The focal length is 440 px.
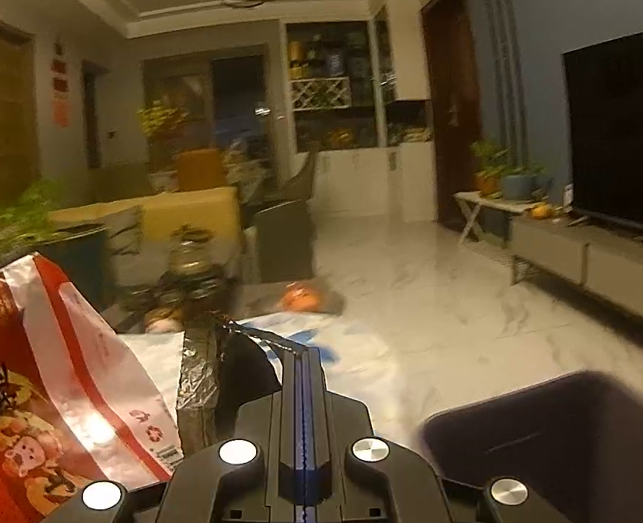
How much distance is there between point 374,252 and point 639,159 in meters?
2.163

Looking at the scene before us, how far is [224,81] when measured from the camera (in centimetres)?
485.1

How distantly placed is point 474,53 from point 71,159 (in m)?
3.809

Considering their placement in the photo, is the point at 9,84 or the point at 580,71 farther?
the point at 9,84

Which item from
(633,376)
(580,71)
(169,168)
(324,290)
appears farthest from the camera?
(169,168)

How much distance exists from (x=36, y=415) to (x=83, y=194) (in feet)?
15.012

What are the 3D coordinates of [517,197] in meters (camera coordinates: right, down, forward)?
(1.180, -0.379, 2.464)

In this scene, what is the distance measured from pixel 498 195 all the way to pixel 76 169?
12.459 ft

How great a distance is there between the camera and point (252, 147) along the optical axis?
502.9cm

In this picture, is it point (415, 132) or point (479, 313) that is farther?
point (415, 132)

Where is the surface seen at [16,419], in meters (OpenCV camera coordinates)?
(-0.122, 0.064, 0.139)

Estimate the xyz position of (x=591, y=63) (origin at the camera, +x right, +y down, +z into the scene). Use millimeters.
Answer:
(1271, -916, 1638)

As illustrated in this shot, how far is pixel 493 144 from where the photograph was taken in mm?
2828

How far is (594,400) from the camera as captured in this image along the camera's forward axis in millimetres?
376

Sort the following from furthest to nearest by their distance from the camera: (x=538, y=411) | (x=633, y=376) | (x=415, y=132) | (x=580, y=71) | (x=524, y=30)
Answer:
(x=415, y=132) > (x=524, y=30) > (x=580, y=71) > (x=633, y=376) > (x=538, y=411)

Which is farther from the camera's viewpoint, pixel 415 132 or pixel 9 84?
pixel 415 132

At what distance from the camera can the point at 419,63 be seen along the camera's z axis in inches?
166.65

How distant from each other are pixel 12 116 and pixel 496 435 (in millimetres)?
3730

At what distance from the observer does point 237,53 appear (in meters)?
4.761

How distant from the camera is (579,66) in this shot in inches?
67.74

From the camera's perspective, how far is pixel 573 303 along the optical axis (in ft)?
6.319

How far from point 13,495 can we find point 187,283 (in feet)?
3.231

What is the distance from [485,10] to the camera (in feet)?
9.140
